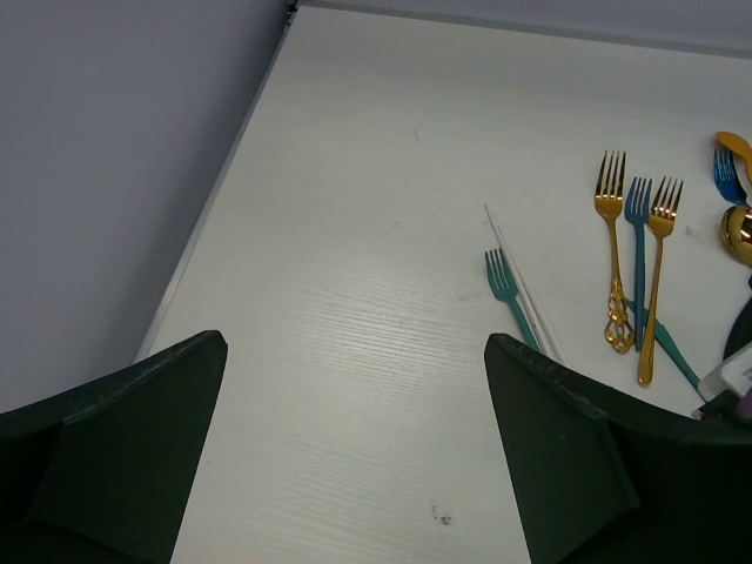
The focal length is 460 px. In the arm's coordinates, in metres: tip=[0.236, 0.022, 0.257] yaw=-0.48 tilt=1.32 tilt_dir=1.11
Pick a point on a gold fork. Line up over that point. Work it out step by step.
Gold fork: at (664, 208)
Where the gripper would land: (378, 439)
Gap right in the image ≈ 0.282 m
Gap up in the image ≈ 0.217 m
Image right, in the arm's axes = (cos(yaw), sin(yaw)) = (cos(-0.48), sin(-0.48)) = (0.887, -0.462)
Image up, in the arm's axes = (-sin(yaw), cos(yaw)) = (0.462, 0.887)
Move = gap right × image right + gap up × image up = 0.282 × (0.887, -0.462) + 0.217 × (0.462, 0.887) = (0.350, 0.062) m
Goal = tip + move = (0.236, 0.022) + (0.350, 0.062) = (0.586, 0.084) m
Length of the move = √(0.350² + 0.062²) = 0.355 m
Lined up to begin with (within 0.02 m)? 0.355 ≥ 0.02, so no
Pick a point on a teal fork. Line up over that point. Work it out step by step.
Teal fork: at (502, 282)
Where the gripper would land: (378, 439)
Gap right in the image ≈ 0.115 m
Gap up in the image ≈ 0.140 m
Image right, in the arm's axes = (cos(yaw), sin(yaw)) = (cos(-0.48), sin(-0.48)) = (0.887, -0.462)
Image up, in the arm's axes = (-sin(yaw), cos(yaw)) = (0.462, 0.887)
Move = gap right × image right + gap up × image up = 0.115 × (0.887, -0.462) + 0.140 × (0.462, 0.887) = (0.167, 0.071) m
Goal = tip + move = (0.236, 0.022) + (0.167, 0.071) = (0.403, 0.093) m
Length of the move = √(0.167² + 0.071²) = 0.181 m
Lined up to begin with (within 0.02 m)? 0.181 ≥ 0.02, so no
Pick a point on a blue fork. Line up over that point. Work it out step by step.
Blue fork: at (638, 199)
Where the gripper would land: (378, 439)
Gap right in the image ≈ 0.260 m
Gap up in the image ≈ 0.229 m
Image right, in the arm's axes = (cos(yaw), sin(yaw)) = (cos(-0.48), sin(-0.48)) = (0.887, -0.462)
Image up, in the arm's axes = (-sin(yaw), cos(yaw)) = (0.462, 0.887)
Move = gap right × image right + gap up × image up = 0.260 × (0.887, -0.462) + 0.229 × (0.462, 0.887) = (0.336, 0.083) m
Goal = tip + move = (0.236, 0.022) + (0.336, 0.083) = (0.572, 0.105) m
Length of the move = √(0.336² + 0.083²) = 0.346 m
Lined up to begin with (within 0.02 m)? 0.346 ≥ 0.02, so no
